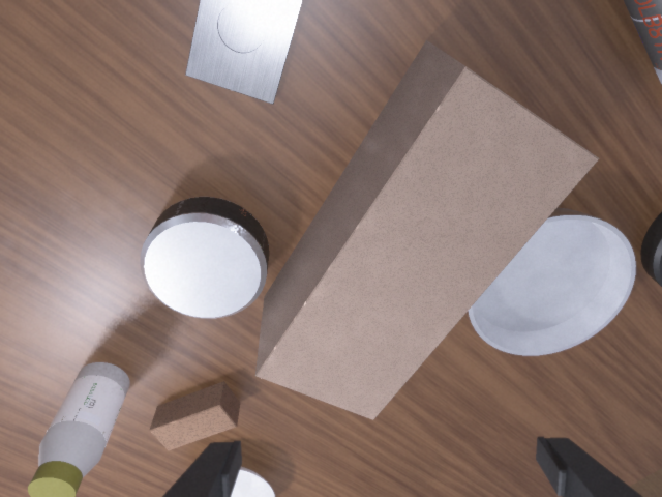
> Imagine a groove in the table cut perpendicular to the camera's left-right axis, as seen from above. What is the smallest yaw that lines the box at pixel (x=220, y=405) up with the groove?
72 deg
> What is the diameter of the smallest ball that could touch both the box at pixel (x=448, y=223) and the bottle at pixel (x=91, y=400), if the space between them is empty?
14.2 centimeters
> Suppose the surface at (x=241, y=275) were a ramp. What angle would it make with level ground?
0 deg
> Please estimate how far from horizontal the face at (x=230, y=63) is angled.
0 deg
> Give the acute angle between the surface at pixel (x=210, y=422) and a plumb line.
90 deg
